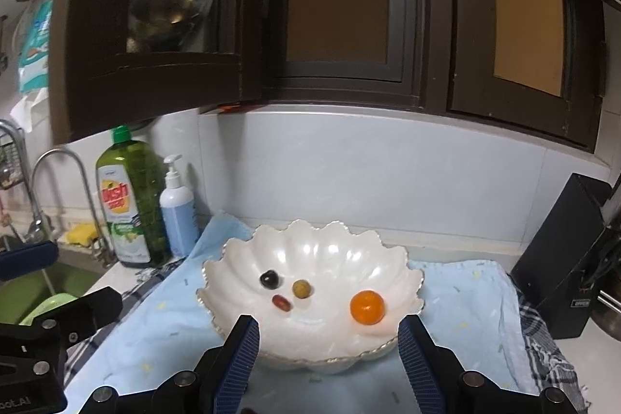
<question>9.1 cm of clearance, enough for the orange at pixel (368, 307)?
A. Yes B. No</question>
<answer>A. Yes</answer>
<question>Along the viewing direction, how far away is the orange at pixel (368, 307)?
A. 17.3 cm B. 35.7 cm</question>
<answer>B. 35.7 cm</answer>
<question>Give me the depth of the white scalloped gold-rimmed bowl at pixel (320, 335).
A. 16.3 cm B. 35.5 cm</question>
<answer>B. 35.5 cm</answer>
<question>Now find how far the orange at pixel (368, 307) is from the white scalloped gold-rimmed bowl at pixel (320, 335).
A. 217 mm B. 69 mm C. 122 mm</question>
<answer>B. 69 mm</answer>
